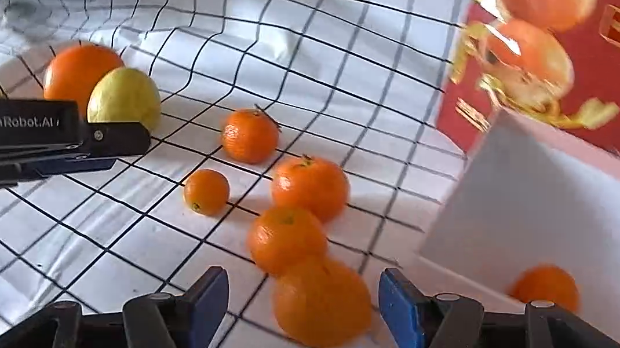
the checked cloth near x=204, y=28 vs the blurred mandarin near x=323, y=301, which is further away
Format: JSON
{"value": "checked cloth"}
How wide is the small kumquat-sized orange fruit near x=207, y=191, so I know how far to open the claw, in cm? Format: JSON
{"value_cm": 3.1}
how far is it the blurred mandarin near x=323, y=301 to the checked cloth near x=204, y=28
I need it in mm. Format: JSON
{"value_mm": 368}
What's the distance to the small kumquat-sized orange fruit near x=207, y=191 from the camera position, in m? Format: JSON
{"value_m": 0.275}
